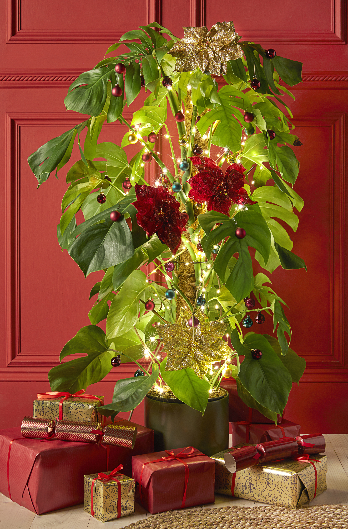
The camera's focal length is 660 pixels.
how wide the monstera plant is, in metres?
~0.68 m
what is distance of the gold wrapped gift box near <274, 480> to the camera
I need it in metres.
~1.84 m
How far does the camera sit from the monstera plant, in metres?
~1.80 m
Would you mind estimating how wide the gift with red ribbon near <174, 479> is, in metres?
~0.22 m
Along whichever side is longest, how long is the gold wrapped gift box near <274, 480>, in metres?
~0.31 m
